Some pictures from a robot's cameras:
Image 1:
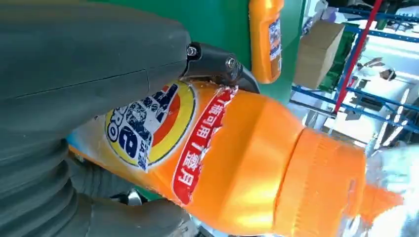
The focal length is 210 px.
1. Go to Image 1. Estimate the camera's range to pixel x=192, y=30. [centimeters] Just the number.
36.0
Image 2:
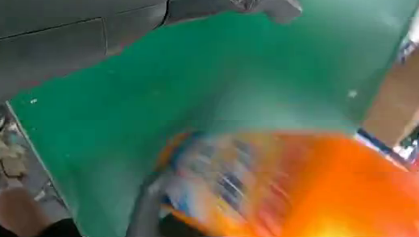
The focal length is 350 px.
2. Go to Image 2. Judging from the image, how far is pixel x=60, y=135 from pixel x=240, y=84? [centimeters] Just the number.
22.2
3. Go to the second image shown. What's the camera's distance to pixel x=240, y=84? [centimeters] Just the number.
43.5
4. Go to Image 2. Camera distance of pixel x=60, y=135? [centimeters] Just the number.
30.2
